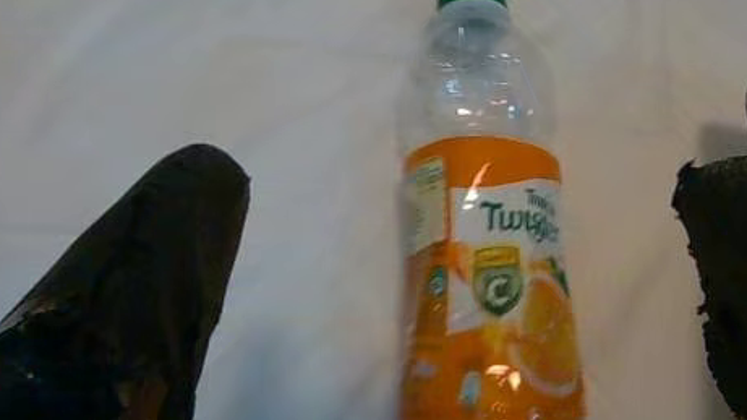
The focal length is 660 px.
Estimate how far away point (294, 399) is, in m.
0.22
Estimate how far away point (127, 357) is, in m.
0.06
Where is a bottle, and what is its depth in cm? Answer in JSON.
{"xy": [490, 370], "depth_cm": 18.7}
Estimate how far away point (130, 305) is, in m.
0.07
